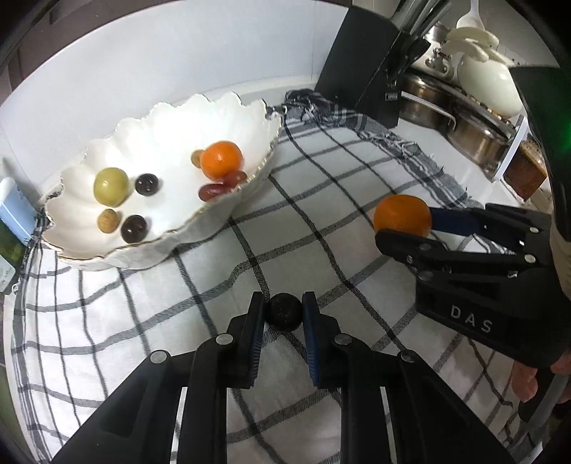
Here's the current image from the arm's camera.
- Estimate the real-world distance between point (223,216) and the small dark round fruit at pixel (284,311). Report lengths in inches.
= 3
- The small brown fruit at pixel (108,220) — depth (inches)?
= 7
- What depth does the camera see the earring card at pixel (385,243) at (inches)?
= Not in frame
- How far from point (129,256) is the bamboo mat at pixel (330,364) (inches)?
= Can't see any bamboo mat
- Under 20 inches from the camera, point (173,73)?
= Yes
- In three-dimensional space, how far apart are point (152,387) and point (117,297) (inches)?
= 6
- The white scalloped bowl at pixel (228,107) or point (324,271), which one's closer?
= point (324,271)
